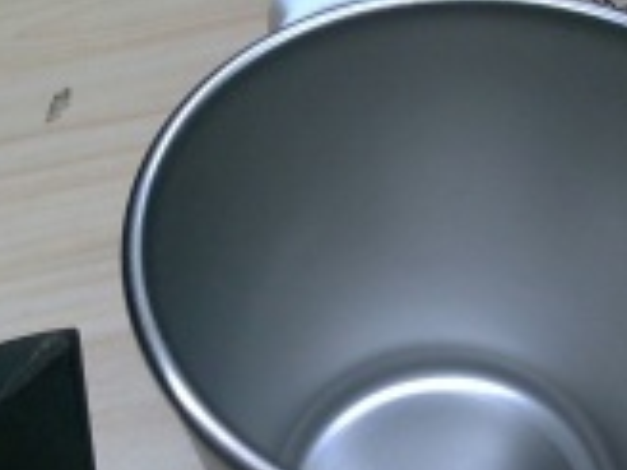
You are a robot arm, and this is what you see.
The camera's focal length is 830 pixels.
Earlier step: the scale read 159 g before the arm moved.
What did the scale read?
The scale read 159 g.
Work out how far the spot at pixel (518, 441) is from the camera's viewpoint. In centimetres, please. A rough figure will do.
15 cm
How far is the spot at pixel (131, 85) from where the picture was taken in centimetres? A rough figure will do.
27 cm
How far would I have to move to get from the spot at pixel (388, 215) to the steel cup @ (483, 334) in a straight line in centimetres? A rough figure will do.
3 cm
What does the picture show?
A close view looking down into an empty, shiny metal cup on a light wood-grain surface, with a dark object at the lower left.
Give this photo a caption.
Looking into an empty metal cup on a pale wooden surface.
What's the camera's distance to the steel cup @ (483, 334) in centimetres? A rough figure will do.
15 cm
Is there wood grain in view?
Yes, the light surface has visible wood grain.
